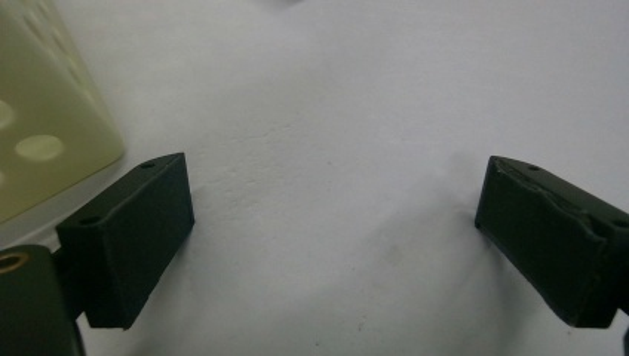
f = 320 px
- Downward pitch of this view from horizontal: 65°
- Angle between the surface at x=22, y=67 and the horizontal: 88°
